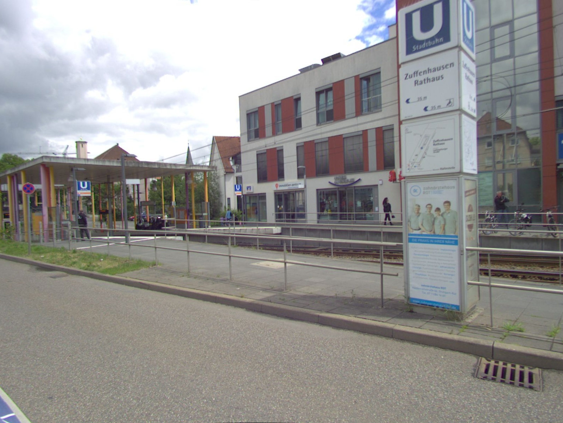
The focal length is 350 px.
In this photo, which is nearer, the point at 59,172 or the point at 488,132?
the point at 488,132

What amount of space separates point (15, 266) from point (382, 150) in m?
21.7

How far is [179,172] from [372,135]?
15.9 m

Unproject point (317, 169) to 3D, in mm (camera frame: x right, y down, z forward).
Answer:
(2914, -3289, 28589)

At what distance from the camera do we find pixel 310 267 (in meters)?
8.71

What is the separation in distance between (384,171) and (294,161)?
26.7 feet

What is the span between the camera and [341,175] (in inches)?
1063

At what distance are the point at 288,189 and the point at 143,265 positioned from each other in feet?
71.2

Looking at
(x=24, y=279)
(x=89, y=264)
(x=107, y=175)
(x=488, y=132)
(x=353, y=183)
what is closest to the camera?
(x=24, y=279)

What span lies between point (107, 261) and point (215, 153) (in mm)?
45325

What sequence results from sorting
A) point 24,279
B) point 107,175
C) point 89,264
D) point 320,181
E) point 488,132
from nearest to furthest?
point 24,279 → point 89,264 → point 488,132 → point 320,181 → point 107,175

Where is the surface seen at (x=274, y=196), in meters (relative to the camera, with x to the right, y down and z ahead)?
(-0.65, -1.29, 31.91)

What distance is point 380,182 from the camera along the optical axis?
25.0 meters

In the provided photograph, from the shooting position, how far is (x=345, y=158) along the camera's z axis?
26767 millimetres

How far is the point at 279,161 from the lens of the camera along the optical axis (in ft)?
103

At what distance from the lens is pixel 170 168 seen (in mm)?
27297

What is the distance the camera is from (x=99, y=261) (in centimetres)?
1082

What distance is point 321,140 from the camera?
92.2ft

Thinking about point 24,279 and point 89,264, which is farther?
point 89,264

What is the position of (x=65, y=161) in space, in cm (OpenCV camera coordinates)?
(-1392, -309, 2172)

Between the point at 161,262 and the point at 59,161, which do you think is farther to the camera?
the point at 59,161

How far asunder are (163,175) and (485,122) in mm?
25787

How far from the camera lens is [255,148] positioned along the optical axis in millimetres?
33199
